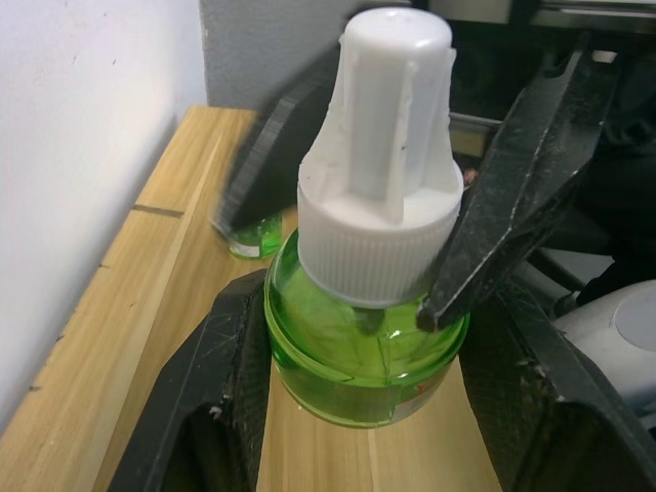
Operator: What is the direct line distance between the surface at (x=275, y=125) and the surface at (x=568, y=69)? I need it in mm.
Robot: 61mm
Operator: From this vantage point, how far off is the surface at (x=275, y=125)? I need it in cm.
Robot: 8.1cm
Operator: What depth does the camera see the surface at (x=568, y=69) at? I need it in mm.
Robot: 81mm
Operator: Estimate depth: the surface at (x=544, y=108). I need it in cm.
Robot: 7.5cm
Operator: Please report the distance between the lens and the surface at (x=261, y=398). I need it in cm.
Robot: 7.1cm
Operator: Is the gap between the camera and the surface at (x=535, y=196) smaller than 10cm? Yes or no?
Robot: yes
